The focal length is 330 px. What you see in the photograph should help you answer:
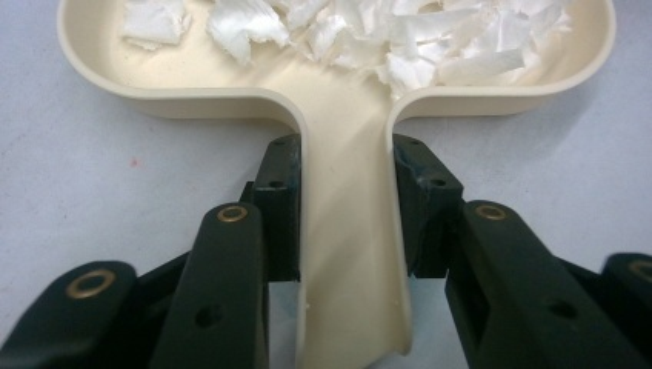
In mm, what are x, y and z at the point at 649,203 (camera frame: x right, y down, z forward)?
(113, 7, 116)

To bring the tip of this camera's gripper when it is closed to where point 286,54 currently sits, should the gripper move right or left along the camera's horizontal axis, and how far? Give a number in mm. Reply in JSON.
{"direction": "left", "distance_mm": 18}

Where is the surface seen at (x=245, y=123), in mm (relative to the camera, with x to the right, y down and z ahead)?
(-28, -21, 117)

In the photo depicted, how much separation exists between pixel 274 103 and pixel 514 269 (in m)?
0.069

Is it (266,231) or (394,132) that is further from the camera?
(394,132)

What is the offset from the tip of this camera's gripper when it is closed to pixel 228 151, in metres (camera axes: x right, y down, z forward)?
(-0.039, -0.007, 0.009)

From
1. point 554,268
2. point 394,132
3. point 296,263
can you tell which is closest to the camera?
point 554,268

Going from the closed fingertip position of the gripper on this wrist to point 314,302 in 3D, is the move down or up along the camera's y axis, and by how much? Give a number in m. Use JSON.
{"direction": "down", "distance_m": 0.037}

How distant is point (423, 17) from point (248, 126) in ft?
0.220

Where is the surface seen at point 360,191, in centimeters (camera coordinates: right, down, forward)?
(1.0, 0.2, 10.0)

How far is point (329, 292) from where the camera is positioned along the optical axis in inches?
3.62

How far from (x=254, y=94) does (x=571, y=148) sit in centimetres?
11.3

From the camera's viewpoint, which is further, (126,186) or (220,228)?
(126,186)

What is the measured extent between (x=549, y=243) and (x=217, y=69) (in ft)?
0.411

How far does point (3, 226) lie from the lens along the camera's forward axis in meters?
0.109

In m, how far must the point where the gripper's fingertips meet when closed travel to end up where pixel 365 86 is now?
0.028

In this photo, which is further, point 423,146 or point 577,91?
point 577,91

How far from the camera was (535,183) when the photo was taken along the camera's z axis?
11.6cm

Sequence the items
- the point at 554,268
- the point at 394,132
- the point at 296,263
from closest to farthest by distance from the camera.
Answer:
1. the point at 554,268
2. the point at 296,263
3. the point at 394,132

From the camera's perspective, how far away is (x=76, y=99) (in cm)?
12.0

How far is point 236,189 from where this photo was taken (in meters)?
0.114

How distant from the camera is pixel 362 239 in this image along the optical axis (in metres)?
0.096

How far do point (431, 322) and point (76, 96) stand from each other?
0.481 feet

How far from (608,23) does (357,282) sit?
10.3cm

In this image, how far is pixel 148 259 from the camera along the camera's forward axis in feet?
0.354

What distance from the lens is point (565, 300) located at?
51 millimetres

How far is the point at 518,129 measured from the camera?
0.397 feet
